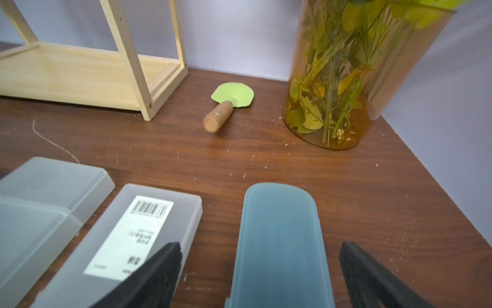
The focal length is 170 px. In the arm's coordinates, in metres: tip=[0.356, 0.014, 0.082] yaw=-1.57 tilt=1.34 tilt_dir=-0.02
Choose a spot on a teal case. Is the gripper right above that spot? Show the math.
Teal case: pixel (280, 267)
Spot straight below the gripper: (249, 282)
Gap right in the image ≈ 0.025 m
Gap up in the image ≈ 0.011 m
Image right, in the arm's axes = (cos(yaw), sin(yaw)) = (cos(-1.57), sin(-1.57)) = (0.001, -1.000)
Image up, in the arm's axes = (-sin(yaw), cos(yaw)) = (1.000, 0.001)
Move = gap right × image right + gap up × image up = 0.025 × (0.001, -1.000) + 0.011 × (1.000, 0.001) = (0.011, -0.025) m
Goal = tip + move = (0.356, 0.014) + (0.011, -0.025) = (0.367, -0.011) m
Distance to move = √(0.011² + (-0.025)²) = 0.027 m
Lined up (within 0.02 m)? 0.027 ≥ 0.02, so no
